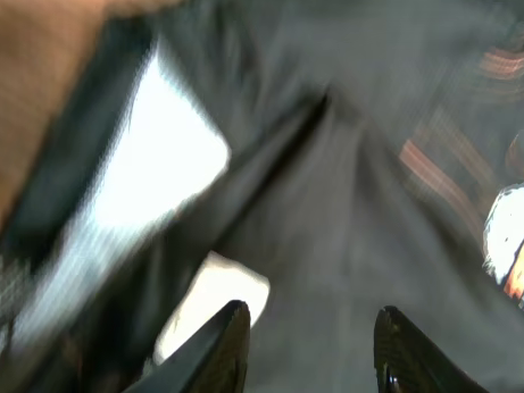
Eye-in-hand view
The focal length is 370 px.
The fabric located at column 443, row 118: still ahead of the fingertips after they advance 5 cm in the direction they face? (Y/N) Y
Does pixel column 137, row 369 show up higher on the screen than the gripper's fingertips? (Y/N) N
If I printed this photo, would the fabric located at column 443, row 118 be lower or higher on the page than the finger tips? higher
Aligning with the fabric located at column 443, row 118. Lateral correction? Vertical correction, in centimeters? 6.1 right, 2.6 up
